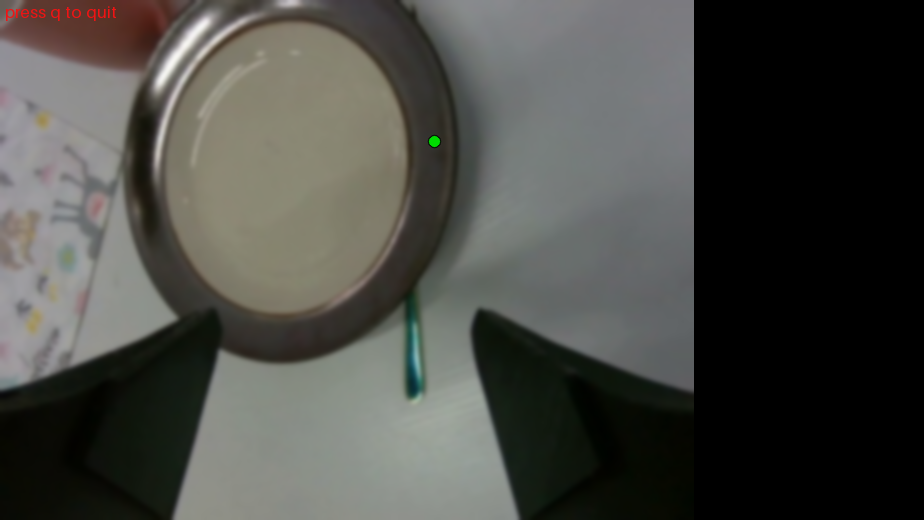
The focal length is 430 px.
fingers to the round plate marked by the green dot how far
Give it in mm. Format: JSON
{"estimate_mm": 104}
